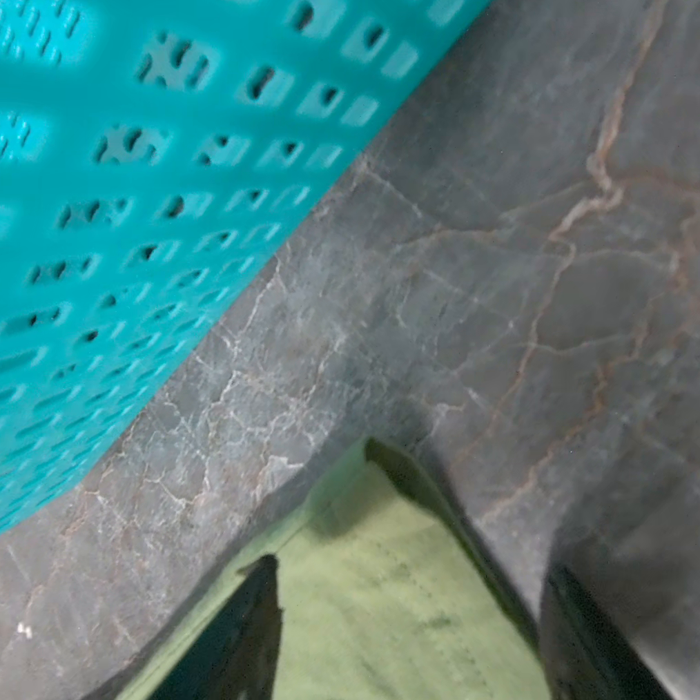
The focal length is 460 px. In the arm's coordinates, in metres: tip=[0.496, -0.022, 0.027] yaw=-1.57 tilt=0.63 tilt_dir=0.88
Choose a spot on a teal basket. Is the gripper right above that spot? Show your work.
Teal basket: at (79, 94)
Where the gripper would land: (438, 552)
Error right in the image ≈ -0.012 m
Error up in the image ≈ 0.077 m
Image right, in the arm's axes = (cos(yaw), sin(yaw)) = (cos(-1.57), sin(-1.57)) = (0.001, -1.000)
Image up, in the arm's axes = (-sin(yaw), cos(yaw)) = (1.000, 0.001)
Move = error right × image right + error up × image up = -0.012 × (0.001, -1.000) + 0.077 × (1.000, 0.001) = (0.077, 0.012) m
Target = tip + move = (0.496, -0.022) + (0.077, 0.012) = (0.573, -0.010) m
Length of the move = √(0.077² + 0.012²) = 0.078 m
Lined up (within 0.02 m)? 0.078 ≥ 0.02, so no
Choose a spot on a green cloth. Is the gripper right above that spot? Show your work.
Green cloth: at (406, 656)
Where the gripper would land: (438, 552)
Error right in the image ≈ -0.009 m
Error up in the image ≈ -0.028 m
Image right, in the arm's axes = (cos(yaw), sin(yaw)) = (cos(-1.57), sin(-1.57)) = (0.001, -1.000)
Image up, in the arm's axes = (-sin(yaw), cos(yaw)) = (1.000, 0.001)
Move = error right × image right + error up × image up = -0.009 × (0.001, -1.000) + (-0.028) × (1.000, 0.001) = (-0.028, 0.009) m
Target = tip + move = (0.496, -0.022) + (-0.028, 0.009) = (0.468, -0.013) m
Length of the move = √((-0.028)² + 0.009²) = 0.029 m
Lined up (within 0.02 m)? 0.029 ≥ 0.02, so no
